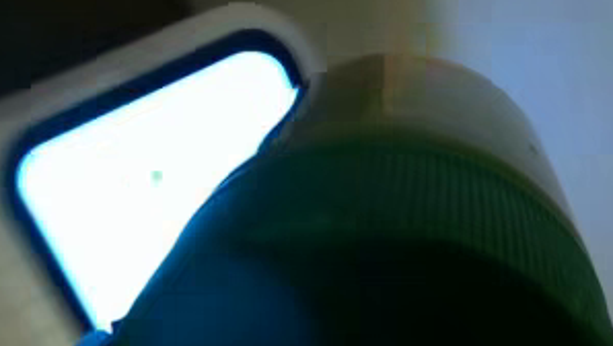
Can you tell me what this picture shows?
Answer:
It's a blurry close-up of a dark green, ridged, rounded object like a cap, with a brightly glowing white panel in a dark border behind it.
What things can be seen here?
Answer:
A green ridged cap-like object, a bright white panel with a dark border and pale frame, and a plain greyish background.
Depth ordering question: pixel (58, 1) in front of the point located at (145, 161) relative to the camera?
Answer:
no
